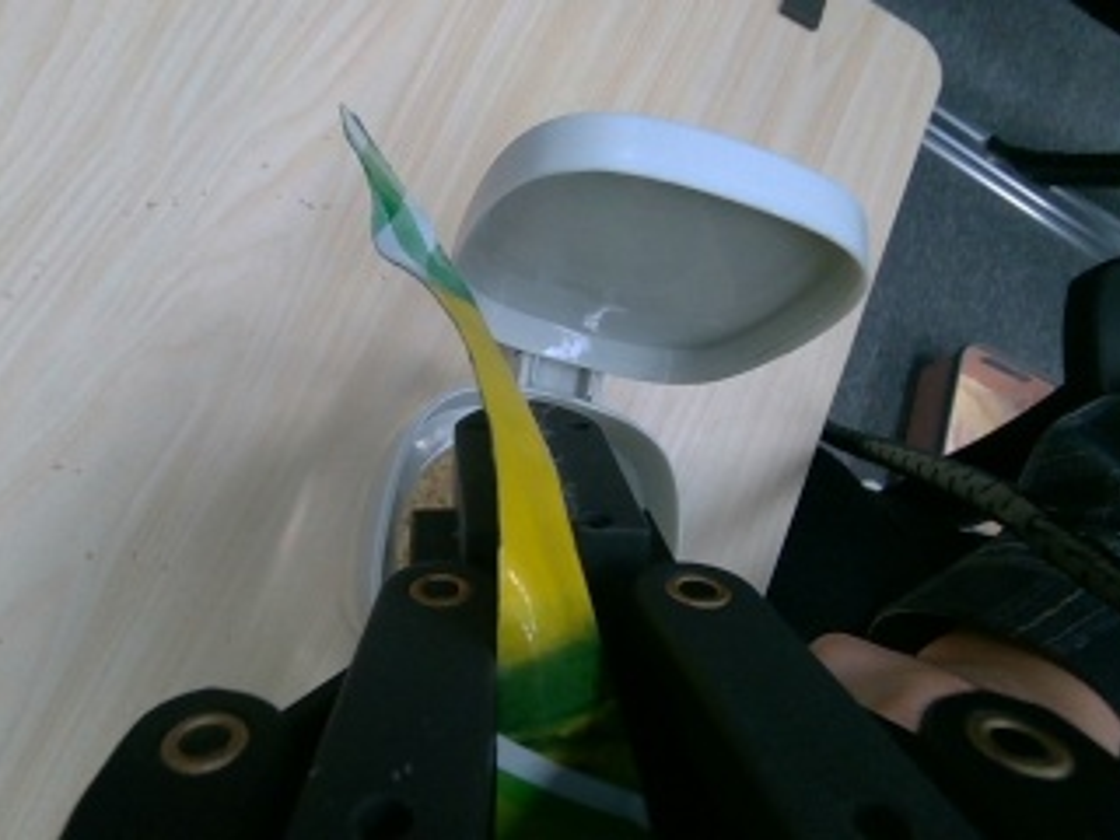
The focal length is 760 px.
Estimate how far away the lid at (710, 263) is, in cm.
13.9
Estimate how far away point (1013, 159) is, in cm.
122.2
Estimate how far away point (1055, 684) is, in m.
0.212
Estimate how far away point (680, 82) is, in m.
0.346
